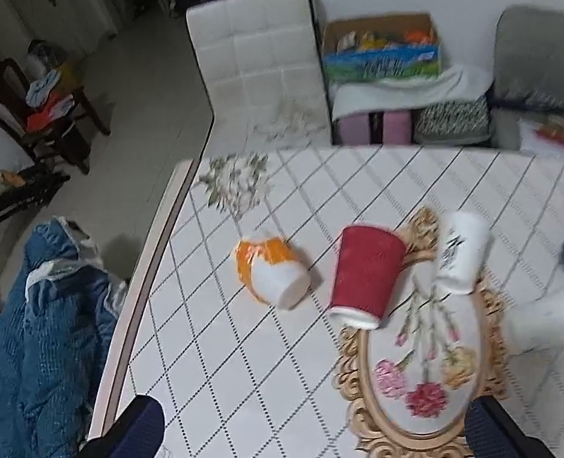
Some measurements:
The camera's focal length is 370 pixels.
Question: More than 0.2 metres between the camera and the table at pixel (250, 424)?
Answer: yes

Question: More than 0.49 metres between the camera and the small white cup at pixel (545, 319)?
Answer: no

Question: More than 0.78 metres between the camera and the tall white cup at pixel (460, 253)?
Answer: no

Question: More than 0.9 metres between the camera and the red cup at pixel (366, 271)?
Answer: no

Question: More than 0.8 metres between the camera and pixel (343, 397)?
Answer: no

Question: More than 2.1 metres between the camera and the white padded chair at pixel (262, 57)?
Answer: no

